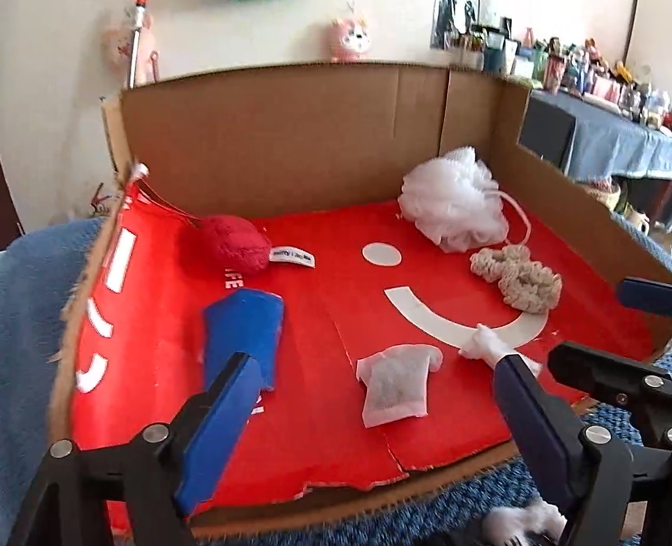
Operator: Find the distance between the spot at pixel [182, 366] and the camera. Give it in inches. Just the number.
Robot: 7.6
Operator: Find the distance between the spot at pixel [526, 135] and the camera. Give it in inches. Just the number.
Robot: 35.8
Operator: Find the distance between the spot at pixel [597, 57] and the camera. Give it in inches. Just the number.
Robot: 46.4
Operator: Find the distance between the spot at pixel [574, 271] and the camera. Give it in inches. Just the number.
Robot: 9.9
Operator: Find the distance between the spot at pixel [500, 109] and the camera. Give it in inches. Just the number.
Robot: 12.0
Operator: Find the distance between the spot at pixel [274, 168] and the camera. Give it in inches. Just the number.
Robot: 11.6
